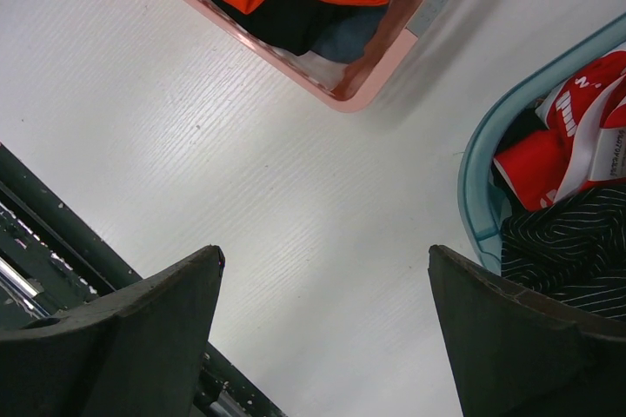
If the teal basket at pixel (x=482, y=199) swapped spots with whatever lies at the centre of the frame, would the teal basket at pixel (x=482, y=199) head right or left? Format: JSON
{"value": "left"}
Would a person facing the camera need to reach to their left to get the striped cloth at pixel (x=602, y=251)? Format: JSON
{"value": "yes"}
